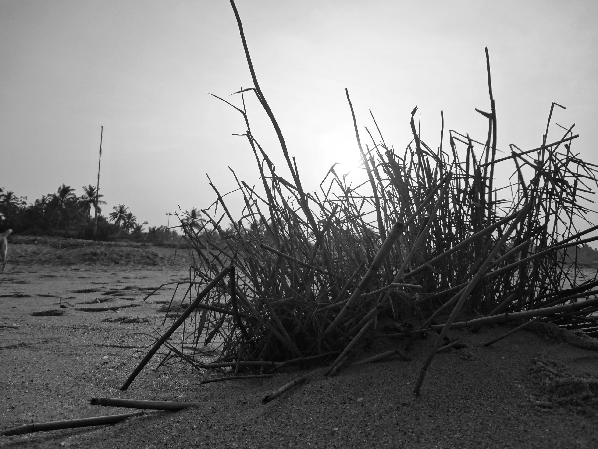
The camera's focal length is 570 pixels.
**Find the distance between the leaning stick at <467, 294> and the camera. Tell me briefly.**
Approximately 83.6 centimetres.

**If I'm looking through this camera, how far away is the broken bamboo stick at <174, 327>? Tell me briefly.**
Somewhere near 99.5 centimetres.

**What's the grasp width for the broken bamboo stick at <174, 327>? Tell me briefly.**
It measures about 1.1 centimetres.

